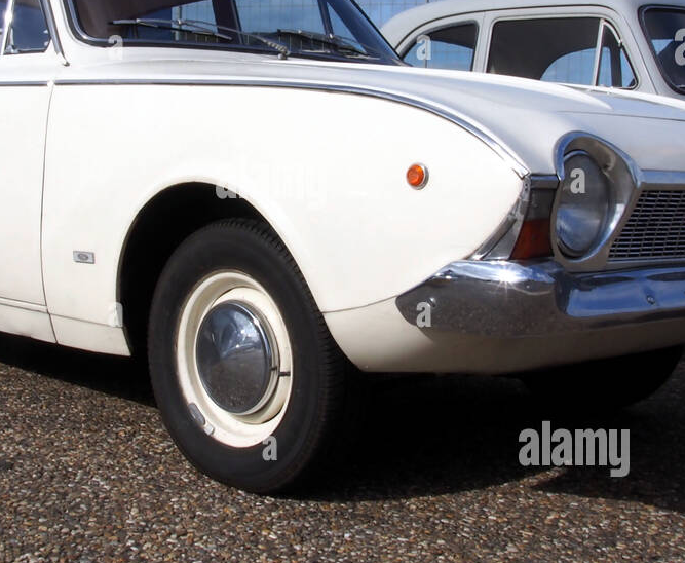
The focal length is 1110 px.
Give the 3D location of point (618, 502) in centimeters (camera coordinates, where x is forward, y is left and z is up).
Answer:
(306, -74, -59)

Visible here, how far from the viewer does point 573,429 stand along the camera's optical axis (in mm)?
3722

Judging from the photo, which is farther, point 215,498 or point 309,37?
point 309,37

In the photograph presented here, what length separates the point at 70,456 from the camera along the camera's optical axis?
320 cm

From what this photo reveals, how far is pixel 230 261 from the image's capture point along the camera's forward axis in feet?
9.30

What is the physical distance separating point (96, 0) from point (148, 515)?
164 centimetres

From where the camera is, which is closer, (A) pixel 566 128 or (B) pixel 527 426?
(A) pixel 566 128

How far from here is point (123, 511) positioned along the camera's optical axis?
2785mm

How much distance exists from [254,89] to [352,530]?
111cm

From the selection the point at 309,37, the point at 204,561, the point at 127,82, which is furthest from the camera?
the point at 309,37

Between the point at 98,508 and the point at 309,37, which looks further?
the point at 309,37

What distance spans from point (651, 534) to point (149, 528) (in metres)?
1.24

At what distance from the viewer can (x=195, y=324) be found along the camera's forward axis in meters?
3.00

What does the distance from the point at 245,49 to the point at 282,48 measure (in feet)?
0.39

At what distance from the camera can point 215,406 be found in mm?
2989

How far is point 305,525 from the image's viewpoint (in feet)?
8.96

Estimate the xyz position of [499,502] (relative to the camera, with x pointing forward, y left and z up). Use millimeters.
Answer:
(2997, -413, -584)

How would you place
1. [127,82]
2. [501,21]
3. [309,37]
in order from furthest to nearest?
[501,21] > [309,37] > [127,82]

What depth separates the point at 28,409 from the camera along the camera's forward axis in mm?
3686

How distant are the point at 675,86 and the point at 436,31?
143 cm

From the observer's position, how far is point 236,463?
2875 millimetres

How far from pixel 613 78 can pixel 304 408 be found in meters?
3.15

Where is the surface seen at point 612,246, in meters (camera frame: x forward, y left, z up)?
(2.59, -0.62, 0.08)
